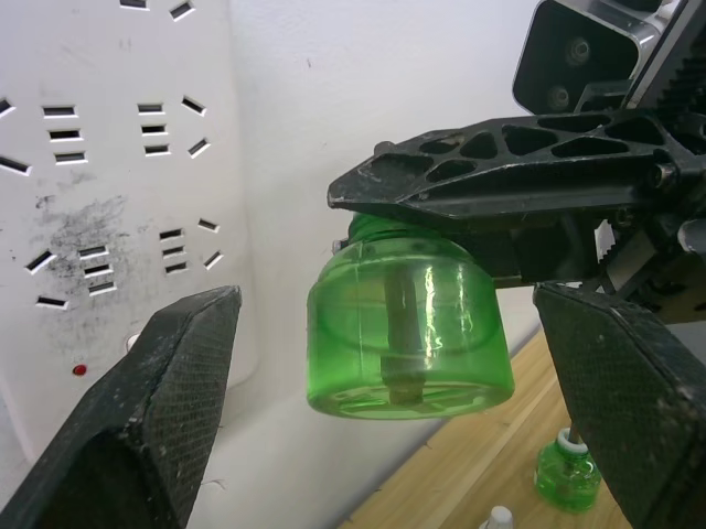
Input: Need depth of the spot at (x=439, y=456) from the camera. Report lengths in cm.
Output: Roughly 37.1cm.
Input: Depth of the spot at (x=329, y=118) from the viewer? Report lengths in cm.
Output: Maybe 24.4cm.
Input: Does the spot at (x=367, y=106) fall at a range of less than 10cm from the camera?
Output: no
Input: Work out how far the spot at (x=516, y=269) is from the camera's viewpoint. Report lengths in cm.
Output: Maybe 13.2cm.
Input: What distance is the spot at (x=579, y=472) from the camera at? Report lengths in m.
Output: Looks like 0.312m.
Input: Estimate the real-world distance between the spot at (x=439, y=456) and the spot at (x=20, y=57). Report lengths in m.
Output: Just about 0.375m.
